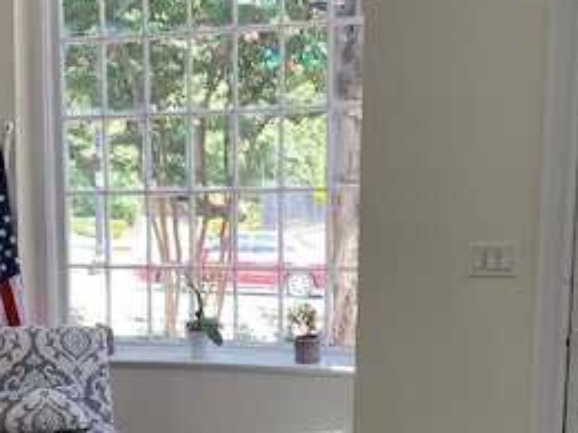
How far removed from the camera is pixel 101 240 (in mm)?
5022

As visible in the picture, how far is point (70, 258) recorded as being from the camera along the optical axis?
5.07 metres

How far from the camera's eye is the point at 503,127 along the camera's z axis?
3388 mm

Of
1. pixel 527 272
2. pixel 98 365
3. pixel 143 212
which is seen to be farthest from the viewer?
pixel 143 212

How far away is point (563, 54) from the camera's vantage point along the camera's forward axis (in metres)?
3.34

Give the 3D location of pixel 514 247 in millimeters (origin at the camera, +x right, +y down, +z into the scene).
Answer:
(749, 109, 3367)

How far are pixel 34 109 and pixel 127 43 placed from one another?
582 mm

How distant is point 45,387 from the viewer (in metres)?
3.95

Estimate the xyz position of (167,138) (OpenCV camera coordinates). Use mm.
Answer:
(-596, -375, 4921)

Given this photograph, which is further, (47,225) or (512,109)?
(47,225)

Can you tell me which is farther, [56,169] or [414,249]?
[56,169]

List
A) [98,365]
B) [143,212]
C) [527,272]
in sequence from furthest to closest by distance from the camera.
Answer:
[143,212] > [98,365] > [527,272]

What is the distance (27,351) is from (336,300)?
1.44 m

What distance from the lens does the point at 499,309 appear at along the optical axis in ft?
11.1

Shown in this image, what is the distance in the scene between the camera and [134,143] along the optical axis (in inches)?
196

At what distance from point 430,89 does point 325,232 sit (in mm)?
1325

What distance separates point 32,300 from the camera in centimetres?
507

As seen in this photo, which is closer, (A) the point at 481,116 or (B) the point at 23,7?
(A) the point at 481,116

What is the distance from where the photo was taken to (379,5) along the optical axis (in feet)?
11.6

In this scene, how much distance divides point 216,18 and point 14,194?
4.31ft

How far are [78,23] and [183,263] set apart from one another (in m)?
1.32

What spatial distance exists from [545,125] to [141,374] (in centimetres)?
235

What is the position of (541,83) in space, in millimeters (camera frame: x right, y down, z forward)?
(817, -426, 3354)
